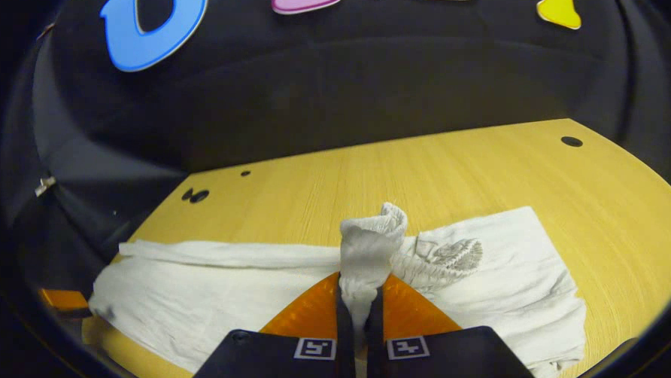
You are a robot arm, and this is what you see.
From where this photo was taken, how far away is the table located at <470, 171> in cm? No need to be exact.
approx. 33 centimeters
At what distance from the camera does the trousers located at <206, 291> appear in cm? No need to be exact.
approx. 22 centimeters
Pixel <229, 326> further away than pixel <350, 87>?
no
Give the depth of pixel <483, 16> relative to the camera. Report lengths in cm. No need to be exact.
approx. 31 centimeters
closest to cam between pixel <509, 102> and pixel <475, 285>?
pixel <475, 285>
